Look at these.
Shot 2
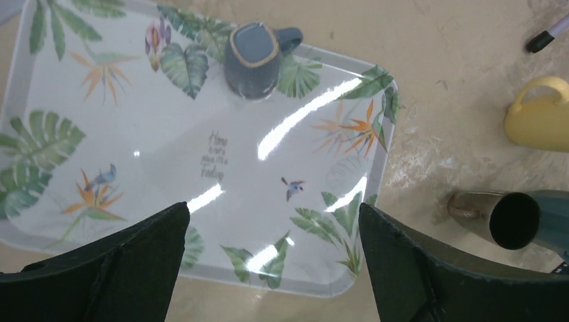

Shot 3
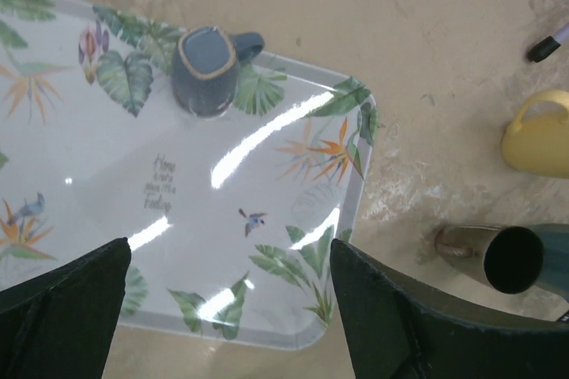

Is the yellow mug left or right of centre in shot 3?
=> Right.
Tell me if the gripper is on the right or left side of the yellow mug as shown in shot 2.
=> Left.
